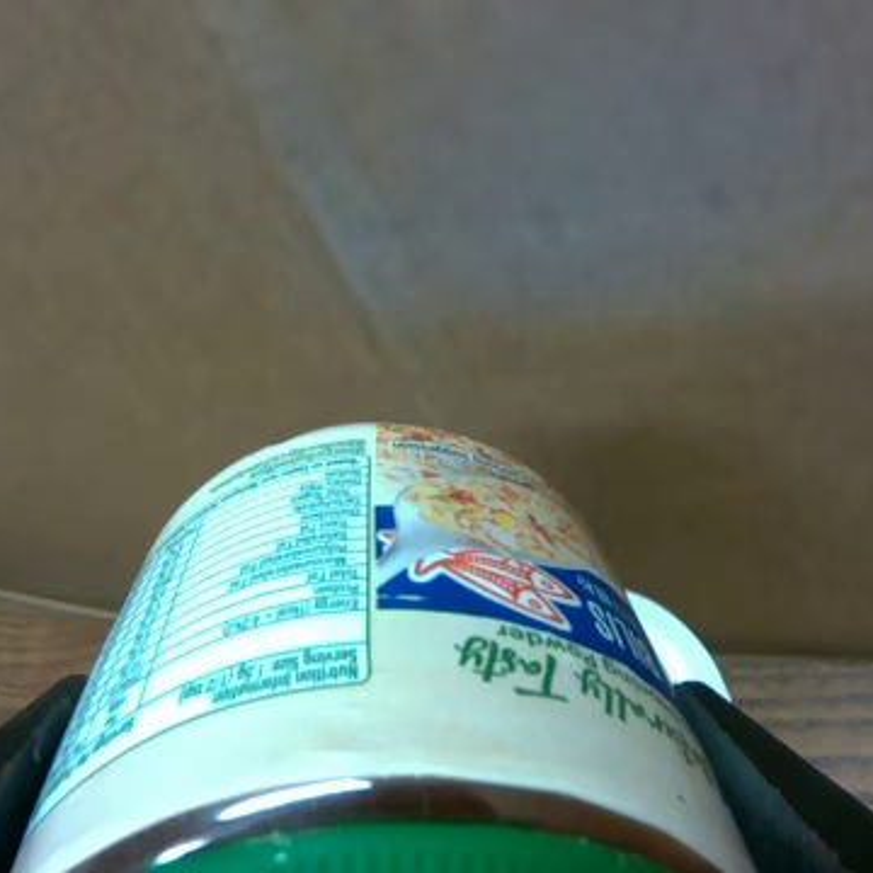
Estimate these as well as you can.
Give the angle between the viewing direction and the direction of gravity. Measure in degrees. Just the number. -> 54
